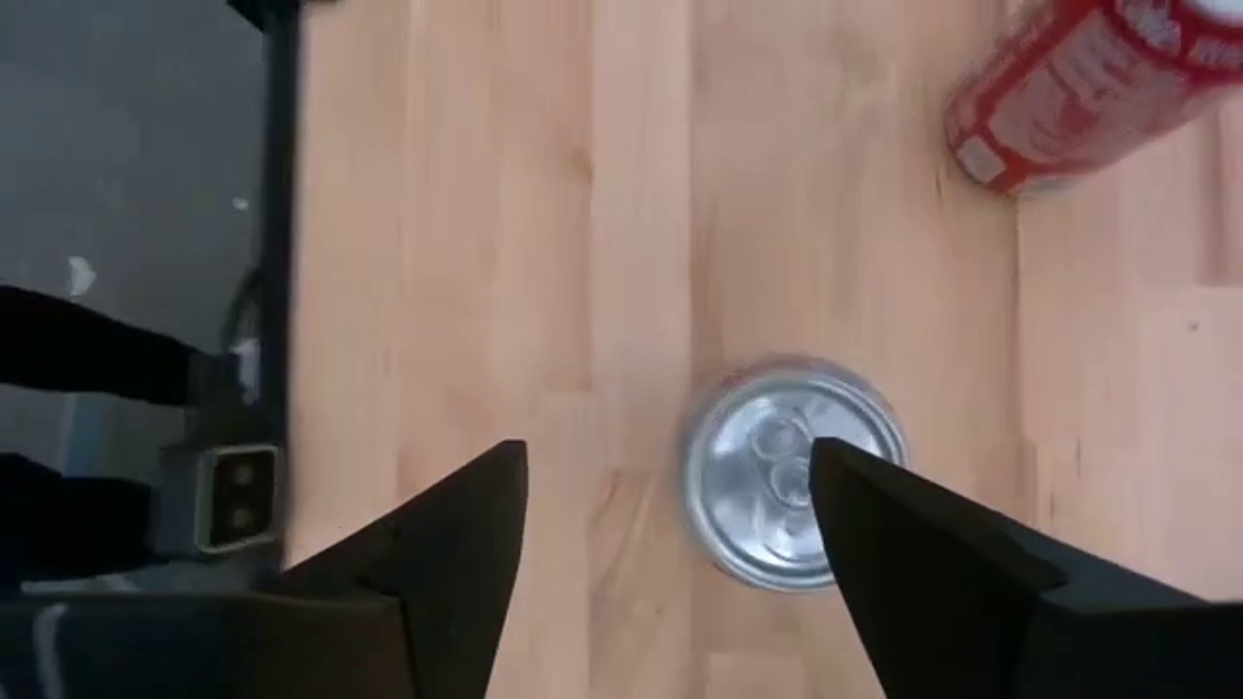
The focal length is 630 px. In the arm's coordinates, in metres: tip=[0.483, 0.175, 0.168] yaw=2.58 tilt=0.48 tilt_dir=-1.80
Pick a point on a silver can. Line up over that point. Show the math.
Silver can: pixel (795, 472)
Going straight down, the gripper lands at: (691, 445)
Offset right in the picture ≈ 0.025 m
Offset up in the picture ≈ -0.006 m
Picture right, in the arm's axes = (cos(yaw), sin(yaw)) = (cos(2.58), sin(2.58)) = (-0.846, 0.533)
Picture up, in the arm's axes = (-sin(yaw), cos(yaw)) = (-0.533, -0.846)
Move = offset right * picture right + offset up * picture up = 0.025 * (-0.846, 0.533) + (-0.006) * (-0.533, -0.846) = (-0.018, 0.018) m
Goal = tip + move = (0.483, 0.175) + (-0.018, 0.018) = (0.465, 0.193) m
Length of the move = sqrt((-0.018)^2 + 0.018^2) = 0.025 m
Lined up to begin with (within 0.02 m)? 0.025 >= 0.02, so no
